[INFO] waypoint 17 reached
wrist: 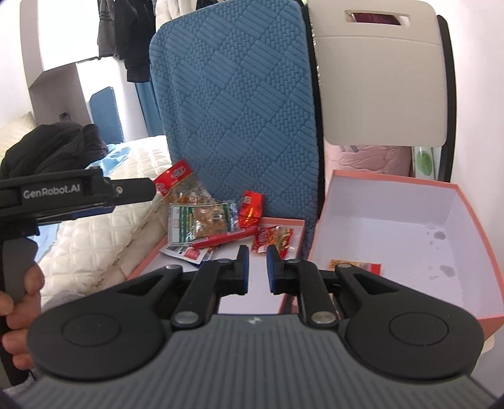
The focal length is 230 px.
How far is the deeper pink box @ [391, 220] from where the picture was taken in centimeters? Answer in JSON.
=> {"value_cm": 45.2}
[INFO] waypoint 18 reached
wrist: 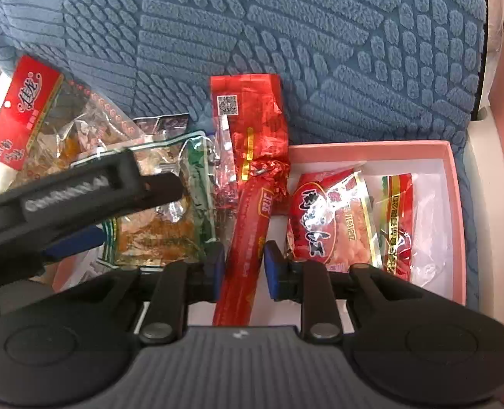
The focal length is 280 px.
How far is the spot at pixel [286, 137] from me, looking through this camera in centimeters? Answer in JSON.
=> {"value_cm": 16.9}
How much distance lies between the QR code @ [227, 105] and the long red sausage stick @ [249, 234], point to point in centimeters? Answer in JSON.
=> {"value_cm": 8.4}
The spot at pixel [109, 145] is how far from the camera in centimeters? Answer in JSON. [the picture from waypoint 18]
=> {"value_cm": 20.7}
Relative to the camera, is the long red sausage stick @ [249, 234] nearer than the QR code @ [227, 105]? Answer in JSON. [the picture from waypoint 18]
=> {"value": true}
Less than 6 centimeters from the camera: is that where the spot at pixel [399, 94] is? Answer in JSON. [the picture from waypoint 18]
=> {"value": false}
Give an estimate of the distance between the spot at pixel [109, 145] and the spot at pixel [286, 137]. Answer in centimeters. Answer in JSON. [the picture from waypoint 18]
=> {"value_cm": 14.1}
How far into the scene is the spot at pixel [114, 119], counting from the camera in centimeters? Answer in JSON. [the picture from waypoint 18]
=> {"value_cm": 20.8}
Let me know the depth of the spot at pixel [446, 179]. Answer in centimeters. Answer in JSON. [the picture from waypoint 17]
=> {"value_cm": 38.5}
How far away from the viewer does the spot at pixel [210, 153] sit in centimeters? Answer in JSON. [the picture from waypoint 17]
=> {"value_cm": 50.8}
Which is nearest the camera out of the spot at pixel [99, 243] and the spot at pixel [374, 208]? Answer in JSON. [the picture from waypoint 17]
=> {"value": "spot at pixel [99, 243]"}
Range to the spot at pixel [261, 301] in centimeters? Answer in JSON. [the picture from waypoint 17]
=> {"value_cm": 36.7}
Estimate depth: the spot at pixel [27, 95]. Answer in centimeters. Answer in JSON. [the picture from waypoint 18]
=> {"value_cm": 17.4}
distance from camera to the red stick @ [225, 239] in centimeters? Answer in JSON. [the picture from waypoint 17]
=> {"value_cm": 48.3}
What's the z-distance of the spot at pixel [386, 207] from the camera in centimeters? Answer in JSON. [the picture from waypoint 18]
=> {"value_cm": 15.7}
